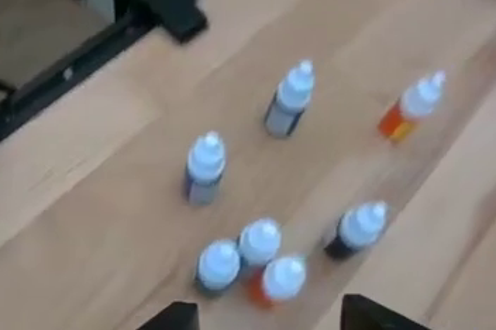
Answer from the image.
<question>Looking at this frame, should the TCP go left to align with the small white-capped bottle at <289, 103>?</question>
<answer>no</answer>
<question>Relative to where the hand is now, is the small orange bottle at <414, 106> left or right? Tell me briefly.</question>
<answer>Confirmed: right.</answer>
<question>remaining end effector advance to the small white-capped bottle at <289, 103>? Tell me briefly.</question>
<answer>It's 0.154 metres.</answer>
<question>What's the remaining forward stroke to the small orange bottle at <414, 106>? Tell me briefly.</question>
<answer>Something like 0.166 metres.</answer>
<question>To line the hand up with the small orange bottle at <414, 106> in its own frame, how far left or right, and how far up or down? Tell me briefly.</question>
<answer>It's 0.093 metres to the right and 0.033 metres up.</answer>
